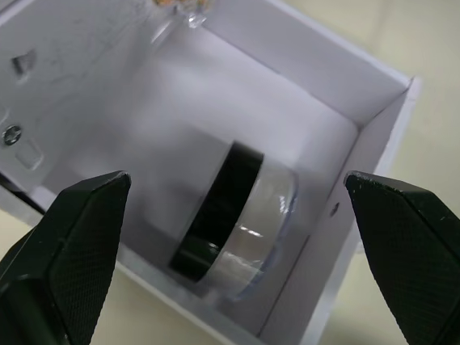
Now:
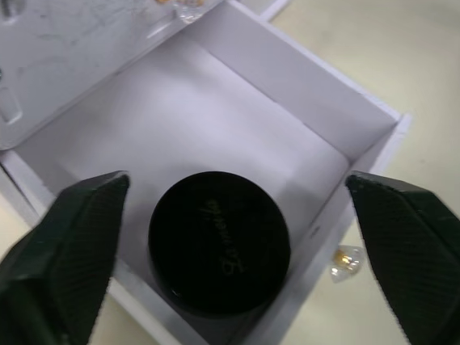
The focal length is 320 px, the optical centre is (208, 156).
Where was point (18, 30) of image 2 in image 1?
[31, 84]
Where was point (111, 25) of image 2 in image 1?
[116, 44]
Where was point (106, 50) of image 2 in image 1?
[114, 70]
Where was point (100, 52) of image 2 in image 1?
[109, 73]
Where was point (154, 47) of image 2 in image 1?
[158, 50]
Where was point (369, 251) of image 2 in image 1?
on the gripper
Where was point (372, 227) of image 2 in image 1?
on the gripper
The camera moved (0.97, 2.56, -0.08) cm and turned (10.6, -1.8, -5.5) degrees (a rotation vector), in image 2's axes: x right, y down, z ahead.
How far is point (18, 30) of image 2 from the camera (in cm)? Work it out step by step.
In image 1: (31, 84)
Lens distortion: small
Corrected for the turn = (31, 84) rotated by (-10.6, 1.8, 5.5) degrees = (53, 130)
Shift in y = 130 − 30 = 100 px
Pixels from centre = 130 − 156 = -26 px
Depth = (focal length × move down − pixels from centre × move ahead) / shift = (320 × 2.56 − (-26) × (-0.08)) / 100 = (819.2 − 2.08) / 100 = 817.12 / 100 = 8.2 cm
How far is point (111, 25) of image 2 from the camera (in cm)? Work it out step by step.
In image 1: (116, 44)
Lens distortion: small
Corrected for the turn = (116, 44) rotated by (-10.6, 1.8, 5.5) degrees = (139, 100)
Shift in y = 100 − 25 = 75 px
Pixels from centre = 100 − 156 = -56 px
Depth = (focal length × move down − pixels from centre × move ahead) / shift = (320 × 2.56 − (-56) × (-0.08)) / 75 = (819.2 − 4.48) / 75 = 814.72 / 75 = 10.9 cm
